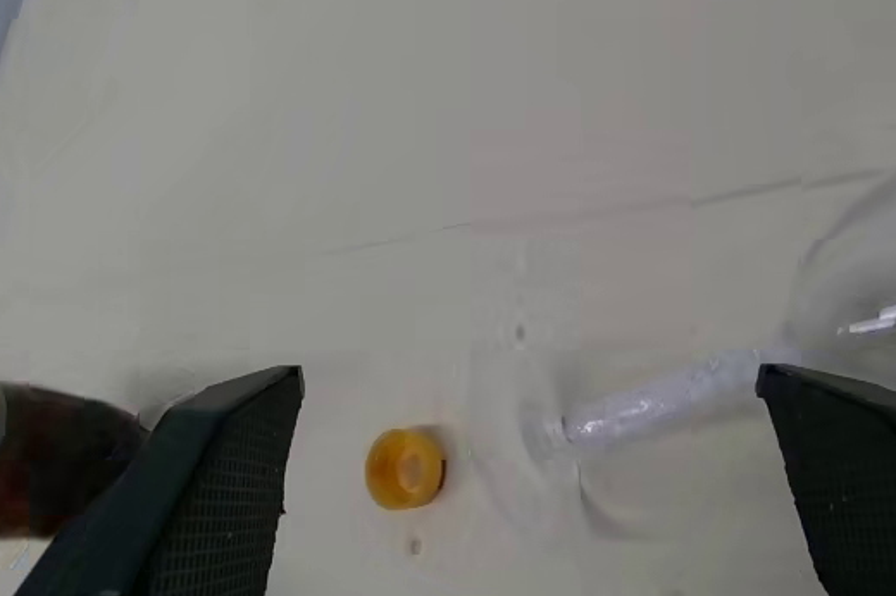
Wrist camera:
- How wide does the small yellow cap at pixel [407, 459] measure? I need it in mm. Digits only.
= 29
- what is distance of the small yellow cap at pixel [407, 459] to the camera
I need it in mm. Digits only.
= 252
